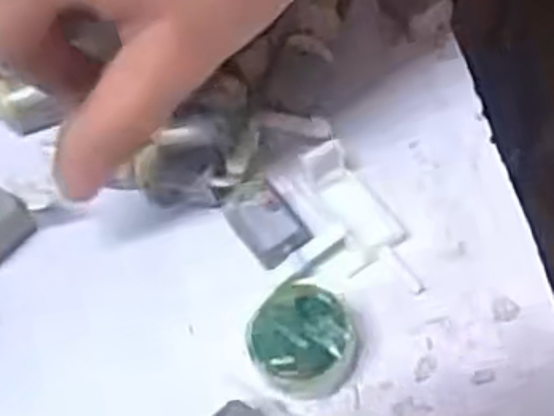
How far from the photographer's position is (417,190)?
1.088 feet

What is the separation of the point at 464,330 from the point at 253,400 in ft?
0.237

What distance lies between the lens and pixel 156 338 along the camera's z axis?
1.045 ft

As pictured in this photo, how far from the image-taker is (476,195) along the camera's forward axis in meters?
0.329

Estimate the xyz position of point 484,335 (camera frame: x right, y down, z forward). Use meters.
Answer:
(0.068, 0.042, 0.304)

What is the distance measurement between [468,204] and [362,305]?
53mm

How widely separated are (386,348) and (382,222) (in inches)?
1.79

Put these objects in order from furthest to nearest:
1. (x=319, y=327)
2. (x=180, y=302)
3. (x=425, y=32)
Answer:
1. (x=425, y=32)
2. (x=180, y=302)
3. (x=319, y=327)

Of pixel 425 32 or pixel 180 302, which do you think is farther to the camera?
pixel 425 32

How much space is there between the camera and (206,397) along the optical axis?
30.4 centimetres

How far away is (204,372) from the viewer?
309 mm

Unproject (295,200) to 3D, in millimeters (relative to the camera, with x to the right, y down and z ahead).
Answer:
(7, -2, 332)

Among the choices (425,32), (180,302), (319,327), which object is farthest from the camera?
(425,32)

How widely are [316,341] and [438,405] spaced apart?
4.5 cm

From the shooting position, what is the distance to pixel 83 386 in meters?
0.313

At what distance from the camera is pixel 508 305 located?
308 mm

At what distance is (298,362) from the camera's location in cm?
28.9

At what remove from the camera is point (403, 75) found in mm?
359

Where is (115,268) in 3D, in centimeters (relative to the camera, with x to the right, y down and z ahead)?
(-5.4, 2.1, 33.2)

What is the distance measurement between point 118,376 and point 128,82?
10.1 cm

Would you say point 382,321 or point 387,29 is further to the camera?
point 387,29

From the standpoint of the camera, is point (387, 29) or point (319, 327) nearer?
point (319, 327)

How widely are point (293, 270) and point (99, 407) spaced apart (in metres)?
0.076
